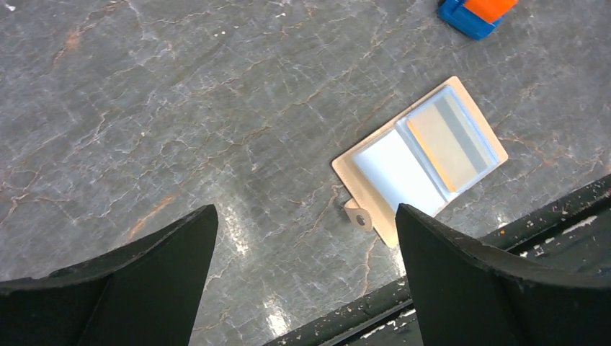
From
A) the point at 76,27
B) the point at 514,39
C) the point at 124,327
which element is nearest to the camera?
the point at 124,327

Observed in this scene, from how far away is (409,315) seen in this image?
31.5cm

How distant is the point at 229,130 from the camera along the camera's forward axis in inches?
11.65

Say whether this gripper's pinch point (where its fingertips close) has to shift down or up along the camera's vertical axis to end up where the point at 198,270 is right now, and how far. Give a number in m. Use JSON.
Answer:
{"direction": "down", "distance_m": 0.020}

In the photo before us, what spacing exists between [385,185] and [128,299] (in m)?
0.250

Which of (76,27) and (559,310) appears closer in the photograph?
(559,310)

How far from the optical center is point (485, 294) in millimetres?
75

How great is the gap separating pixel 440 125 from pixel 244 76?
197mm

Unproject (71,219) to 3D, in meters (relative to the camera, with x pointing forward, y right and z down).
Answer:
(0.280, -0.216, 0.041)

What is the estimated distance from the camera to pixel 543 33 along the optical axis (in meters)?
0.333

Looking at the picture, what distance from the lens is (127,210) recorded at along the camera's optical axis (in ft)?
0.936

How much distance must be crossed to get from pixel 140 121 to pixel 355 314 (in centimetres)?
27.9

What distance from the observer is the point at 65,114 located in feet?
0.917

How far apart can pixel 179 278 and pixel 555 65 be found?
0.415m

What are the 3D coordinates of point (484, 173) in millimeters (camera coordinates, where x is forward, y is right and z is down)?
(314, 176, -1)

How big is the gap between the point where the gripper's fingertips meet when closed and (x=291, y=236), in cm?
15.9

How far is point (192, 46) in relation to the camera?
29.2 cm

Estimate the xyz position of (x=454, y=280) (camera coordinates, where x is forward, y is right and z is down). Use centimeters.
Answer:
(9.1, 4.2, 3.1)

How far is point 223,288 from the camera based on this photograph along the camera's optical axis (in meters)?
0.295

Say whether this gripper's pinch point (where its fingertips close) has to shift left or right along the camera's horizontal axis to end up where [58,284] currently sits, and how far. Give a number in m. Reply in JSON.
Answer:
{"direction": "left", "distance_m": 0.047}

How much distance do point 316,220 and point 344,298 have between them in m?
0.082

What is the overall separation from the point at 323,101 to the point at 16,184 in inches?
11.33

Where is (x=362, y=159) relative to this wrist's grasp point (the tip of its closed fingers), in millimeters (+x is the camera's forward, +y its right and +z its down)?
(146, 51, -32)

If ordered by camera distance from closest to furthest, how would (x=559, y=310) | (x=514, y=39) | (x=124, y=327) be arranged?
(x=559, y=310)
(x=124, y=327)
(x=514, y=39)

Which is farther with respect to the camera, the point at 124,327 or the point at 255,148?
the point at 255,148

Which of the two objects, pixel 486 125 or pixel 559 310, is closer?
pixel 559 310

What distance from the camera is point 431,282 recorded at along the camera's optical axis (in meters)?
0.108
